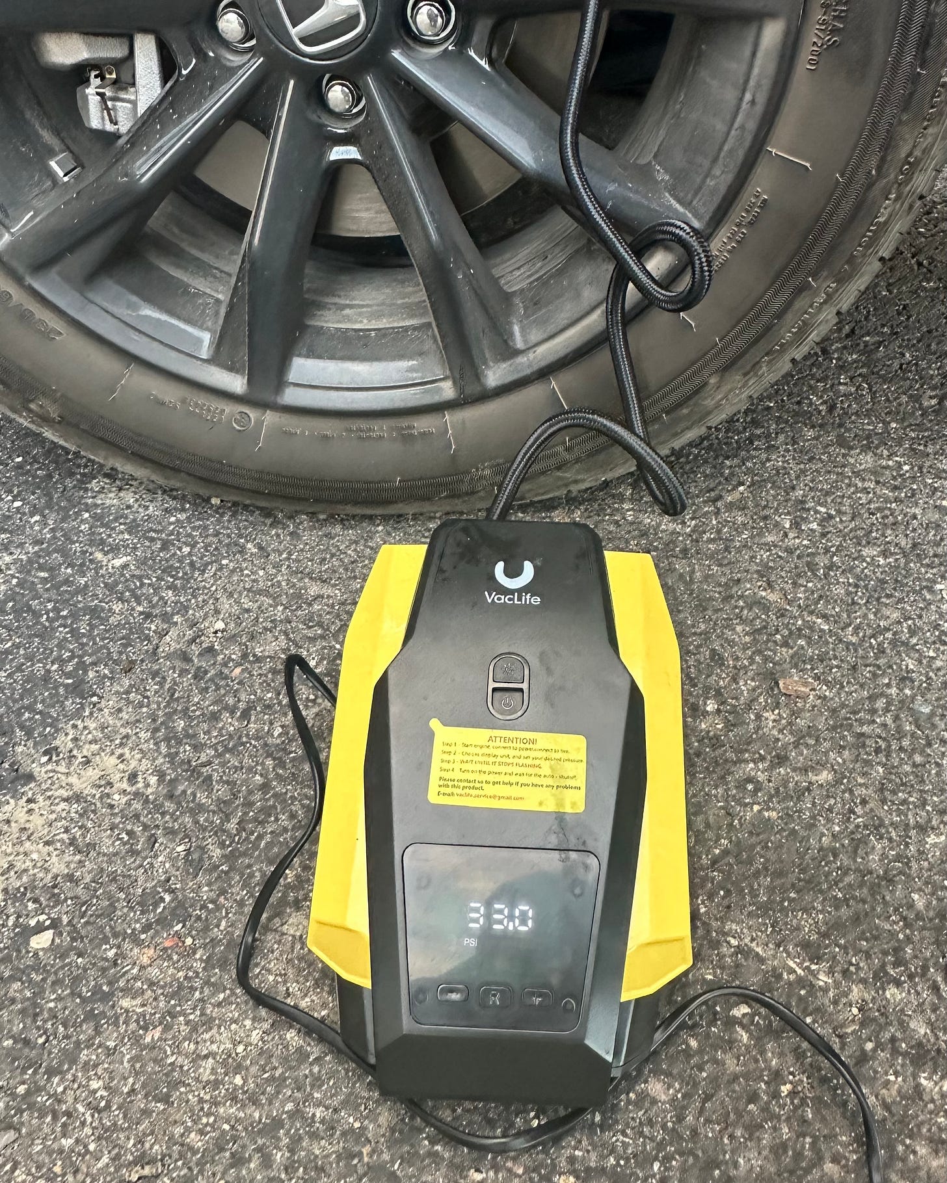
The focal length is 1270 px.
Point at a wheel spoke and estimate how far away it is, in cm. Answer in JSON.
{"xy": [440, 245], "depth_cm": 60.0}
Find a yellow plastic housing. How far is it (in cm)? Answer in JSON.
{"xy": [661, 795], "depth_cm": 52.4}
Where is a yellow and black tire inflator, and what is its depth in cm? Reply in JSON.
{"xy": [503, 814], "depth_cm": 48.9}
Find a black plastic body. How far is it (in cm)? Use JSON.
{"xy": [411, 819], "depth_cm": 49.4}
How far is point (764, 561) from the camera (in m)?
0.672
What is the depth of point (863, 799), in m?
0.584
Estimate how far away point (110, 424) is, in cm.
67.1
